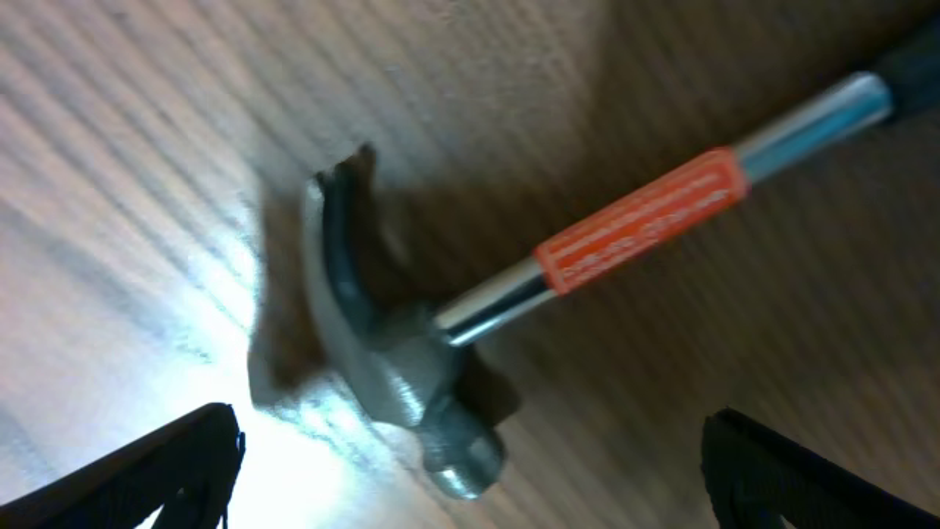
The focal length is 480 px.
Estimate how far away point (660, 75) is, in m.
0.084
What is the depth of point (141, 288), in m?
0.097
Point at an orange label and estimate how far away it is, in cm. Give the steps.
Location: (657, 212)
Endpoints: (544, 272), (740, 167)
Apparent size = √((740 − 544)² + (272 − 167)²) = 222 px
Actual size ≈ 3.6 cm
Distance from the camera = focal length × actual size ÷ apparent size = 480 × 3.6 ÷ 222 = 7.8 cm
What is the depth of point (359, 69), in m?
0.084
